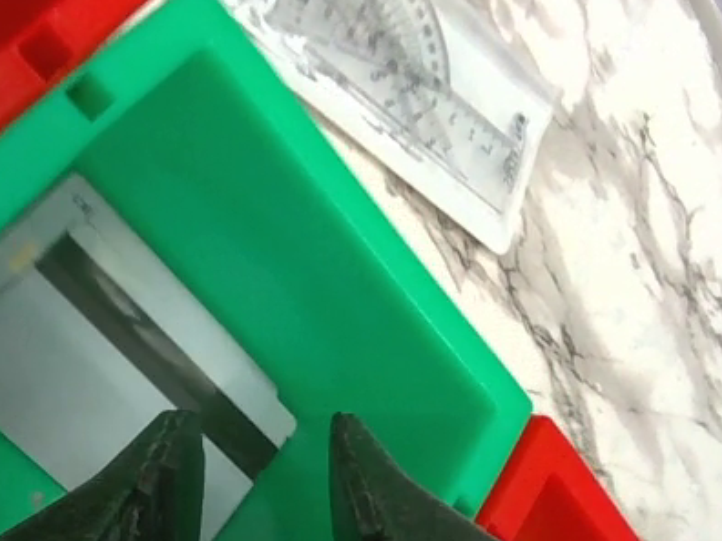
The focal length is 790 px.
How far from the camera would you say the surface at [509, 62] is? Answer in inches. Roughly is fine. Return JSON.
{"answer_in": 13}
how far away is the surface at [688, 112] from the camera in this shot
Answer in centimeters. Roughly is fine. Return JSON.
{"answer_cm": 40}
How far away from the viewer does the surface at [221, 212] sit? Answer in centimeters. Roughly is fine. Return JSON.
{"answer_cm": 18}
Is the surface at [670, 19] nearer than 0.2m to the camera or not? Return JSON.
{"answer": false}
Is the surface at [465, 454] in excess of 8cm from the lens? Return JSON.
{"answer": true}
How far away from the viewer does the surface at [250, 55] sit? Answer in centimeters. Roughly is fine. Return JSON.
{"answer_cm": 15}
